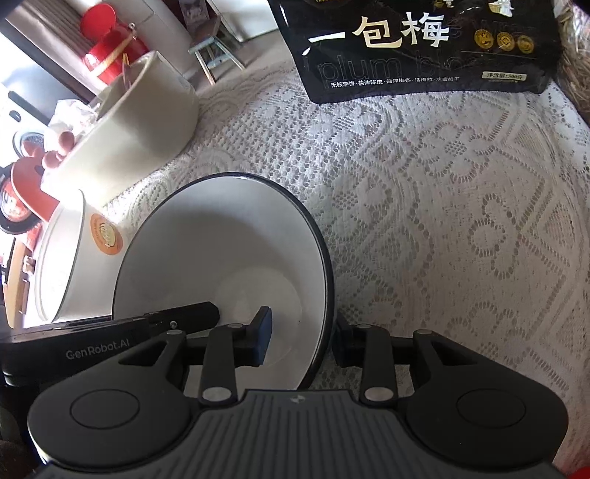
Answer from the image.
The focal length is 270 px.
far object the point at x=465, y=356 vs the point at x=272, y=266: The point at x=272, y=266.
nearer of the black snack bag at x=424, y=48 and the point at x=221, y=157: The black snack bag at x=424, y=48.
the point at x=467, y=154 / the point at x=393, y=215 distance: 77 millimetres.
